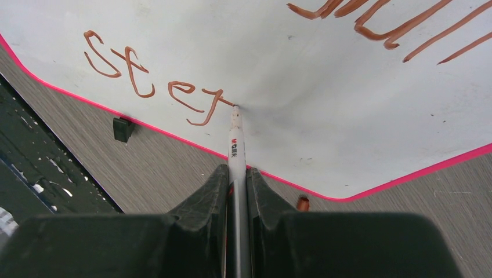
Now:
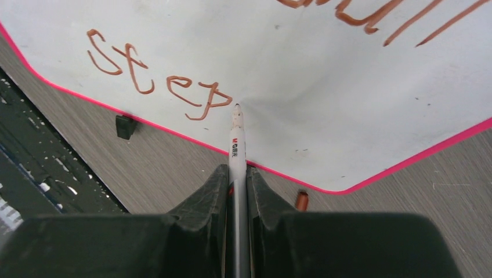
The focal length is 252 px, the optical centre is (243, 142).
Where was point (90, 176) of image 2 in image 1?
[86, 178]
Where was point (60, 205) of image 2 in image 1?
[54, 207]
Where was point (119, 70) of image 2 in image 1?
[118, 73]
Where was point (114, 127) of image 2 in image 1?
[111, 129]
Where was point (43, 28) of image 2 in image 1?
[36, 27]
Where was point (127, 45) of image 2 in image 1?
[127, 48]
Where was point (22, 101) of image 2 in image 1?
[14, 99]
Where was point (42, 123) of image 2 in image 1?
[35, 123]
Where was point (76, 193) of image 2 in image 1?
[71, 195]
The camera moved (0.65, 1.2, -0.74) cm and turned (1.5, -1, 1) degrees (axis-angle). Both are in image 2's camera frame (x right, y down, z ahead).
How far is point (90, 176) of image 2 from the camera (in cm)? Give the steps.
Same point in image 1: (86, 178)
Lens distortion: small
With the camera's turn undone = (86, 178) rotated by (-1.5, 1, -1) degrees = (92, 187)
Shift in y = 187 - 176 = 11 px
Pixels from centre = 187 - 142 = 45 px
Depth = (focal length · move down - pixels from centre · move ahead) / shift = (252 · 1.2 - 45 · (-0.74)) / 11 = (302.4 - (-33.3)) / 11 = 335.7 / 11 = 30.5 cm
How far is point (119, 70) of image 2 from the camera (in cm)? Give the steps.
Same point in image 1: (118, 73)
Lens distortion: small
With the camera's turn undone = (118, 73) rotated by (-1.5, 1, -1) degrees = (123, 83)
Shift in y = 83 - 70 = 13 px
Pixels from centre = 83 - 142 = -59 px
Depth = (focal length · move down - pixels from centre · move ahead) / shift = (252 · 1.2 - (-59) · (-0.74)) / 13 = (302.4 - 43.66) / 13 = 258.74 / 13 = 19.9 cm
